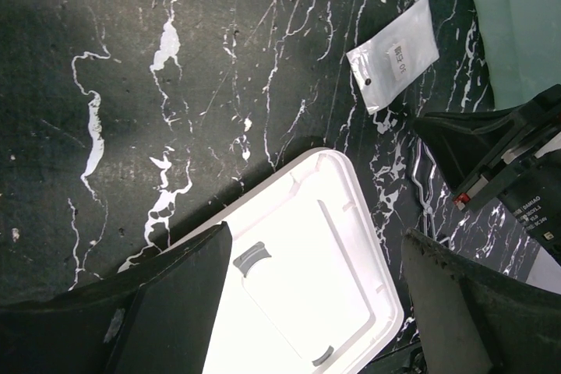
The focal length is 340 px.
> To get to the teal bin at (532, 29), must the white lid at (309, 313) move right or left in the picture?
right
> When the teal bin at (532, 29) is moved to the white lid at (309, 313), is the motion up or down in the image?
down
